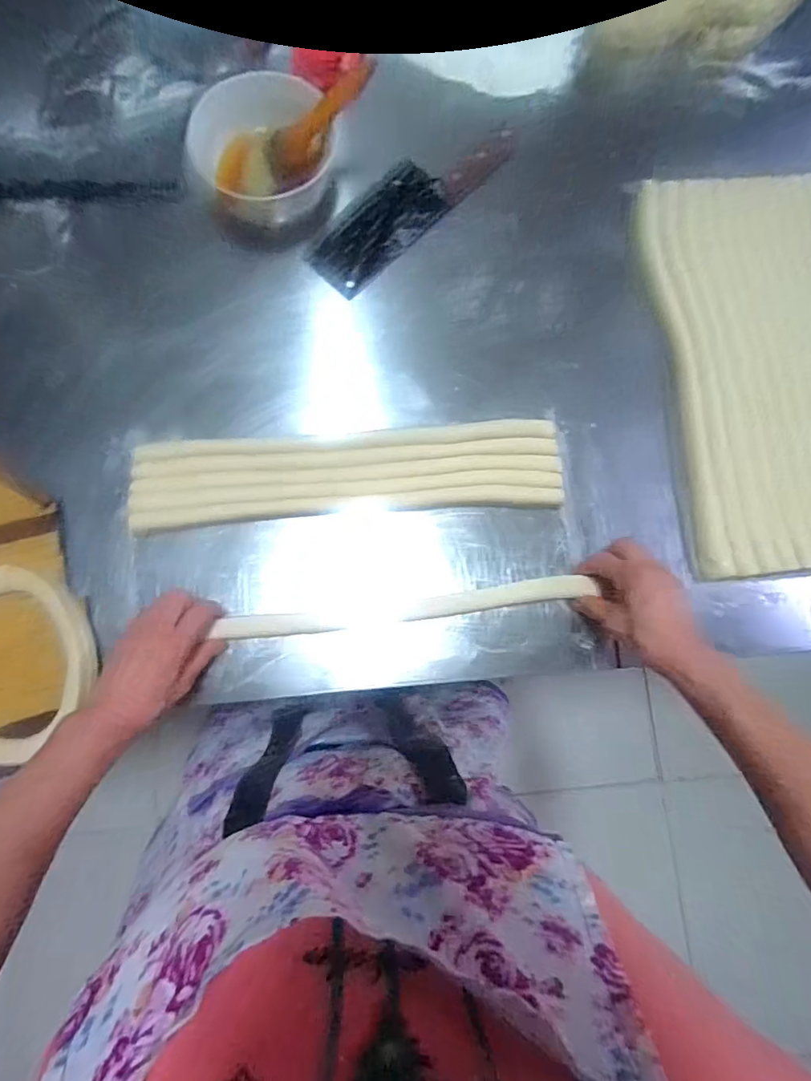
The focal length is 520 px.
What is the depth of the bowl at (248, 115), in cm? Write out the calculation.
Opposite edges: (260, 70), (260, 228)
Actual size ≈ 17.1 cm
Size in the image = 228 - 70 = 158 px
Depth = focal length × actual size / size in the image = 520 × 17.1 / 158 = 56.3 cm
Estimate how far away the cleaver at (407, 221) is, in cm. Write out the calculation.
Opposite edges: (332, 288), (511, 133)
Actual size ≈ 27.2 cm
Size in the image = √((511 - 332)² + (288 - 133)²) = 237 px
Depth = focal length × actual size / size in the image = 520 × 27.2 / 237 = 59.7 cm
